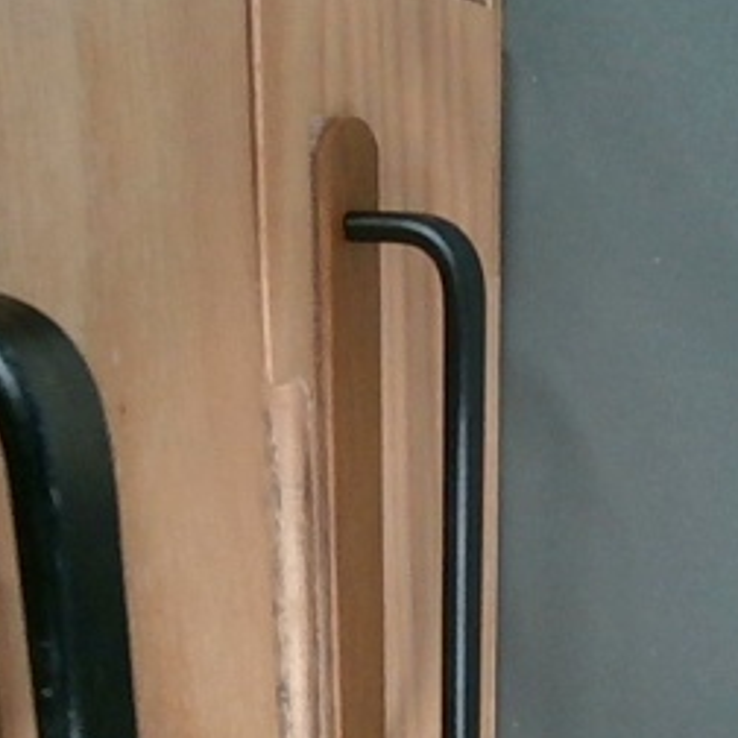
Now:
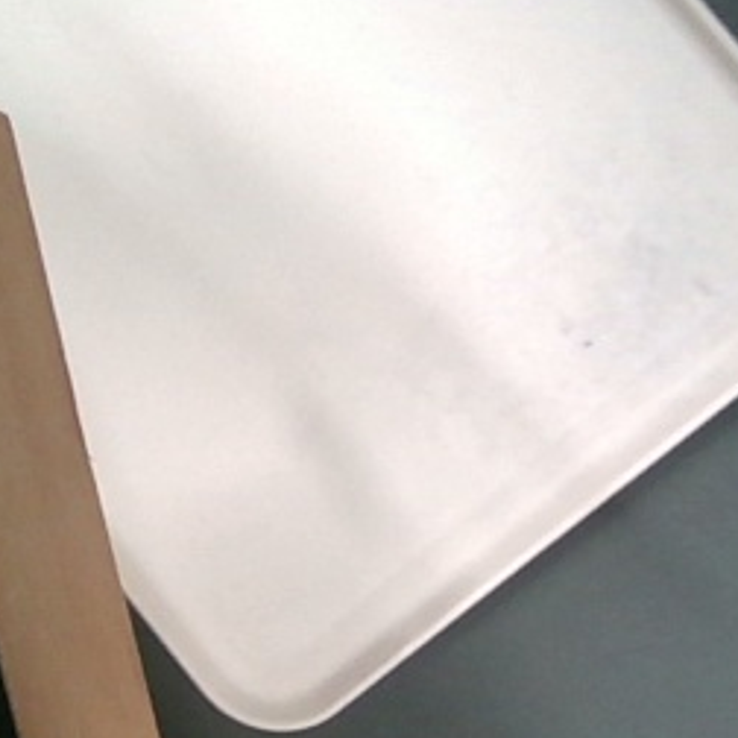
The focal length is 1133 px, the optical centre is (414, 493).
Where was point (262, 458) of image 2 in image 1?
out of view
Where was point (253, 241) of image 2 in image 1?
out of view
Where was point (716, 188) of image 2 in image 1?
out of view
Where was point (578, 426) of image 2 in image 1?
out of view
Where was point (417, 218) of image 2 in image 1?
out of view
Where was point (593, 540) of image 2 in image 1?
out of view
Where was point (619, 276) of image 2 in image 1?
out of view
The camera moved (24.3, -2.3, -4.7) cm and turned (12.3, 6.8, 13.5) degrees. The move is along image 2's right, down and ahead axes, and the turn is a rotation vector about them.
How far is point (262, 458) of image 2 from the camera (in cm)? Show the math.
Match in image 1: out of view, so can't triangulate
Estimated depth ≈ 39.2 cm
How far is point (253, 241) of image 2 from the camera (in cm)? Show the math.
Match in image 1: out of view, so can't triangulate
Estimated depth ≈ 38.2 cm
